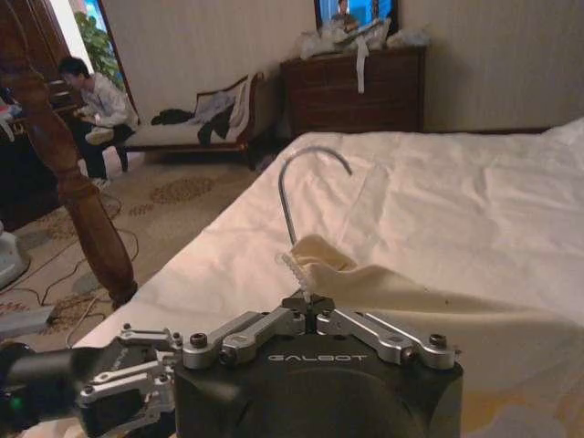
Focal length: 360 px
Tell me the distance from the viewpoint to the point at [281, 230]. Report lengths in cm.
around 96.2 cm

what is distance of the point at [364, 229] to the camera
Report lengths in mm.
around 922 mm

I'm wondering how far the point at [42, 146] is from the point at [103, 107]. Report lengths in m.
around 3.130 m

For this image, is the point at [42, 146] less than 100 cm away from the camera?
yes

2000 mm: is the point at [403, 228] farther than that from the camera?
no

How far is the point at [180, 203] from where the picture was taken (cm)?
around 291.8 cm

